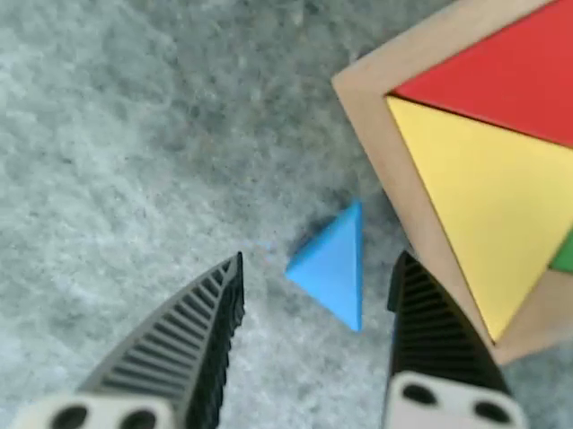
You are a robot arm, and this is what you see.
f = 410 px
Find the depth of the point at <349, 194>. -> From the viewpoint of this photo, the point at <349, 194> is 13.0cm away.
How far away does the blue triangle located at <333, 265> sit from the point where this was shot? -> Measured from the camera, the blue triangle located at <333, 265> is 12.7cm away.
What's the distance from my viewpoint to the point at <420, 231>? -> The point at <420, 231> lies at roughly 12.9cm from the camera.
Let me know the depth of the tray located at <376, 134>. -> The depth of the tray located at <376, 134> is 11.6cm.
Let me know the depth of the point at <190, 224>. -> The camera is separated from the point at <190, 224> by 13.4cm.
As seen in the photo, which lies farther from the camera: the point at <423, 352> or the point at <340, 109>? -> Measured from the camera, the farther of the point at <423, 352> and the point at <340, 109> is the point at <340, 109>.
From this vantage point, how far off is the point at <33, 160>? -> From the viewpoint of this photo, the point at <33, 160> is 12.6cm away.
